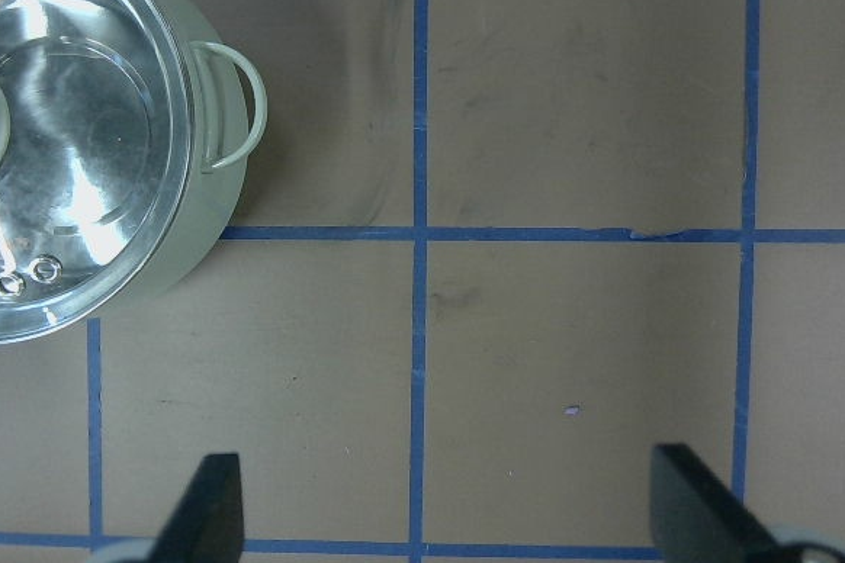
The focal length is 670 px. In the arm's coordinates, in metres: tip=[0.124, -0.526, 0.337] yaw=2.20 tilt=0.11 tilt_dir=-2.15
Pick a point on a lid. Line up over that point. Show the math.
Lid: pixel (57, 97)
Spot straight below the gripper: (427, 298)
Error right in the picture: about -0.219 m
Error up in the picture: about 0.134 m
Picture right, in the arm's axes = (cos(yaw), sin(yaw)) = (cos(2.20), sin(2.20)) = (-0.589, 0.808)
Picture up, in the arm's axes = (-sin(yaw), cos(yaw)) = (-0.808, -0.589)
Move = error right * picture right + error up * picture up = -0.219 * (-0.589, 0.808) + 0.134 * (-0.808, -0.589) = (0.021, -0.256) m
Target = tip + move = (0.124, -0.526) + (0.021, -0.256) = (0.145, -0.782) m
Distance to move = sqrt(0.021^2 + (-0.256)^2) = 0.257 m
Lined up already (within 0.02 m)? 0.257 >= 0.02, so no
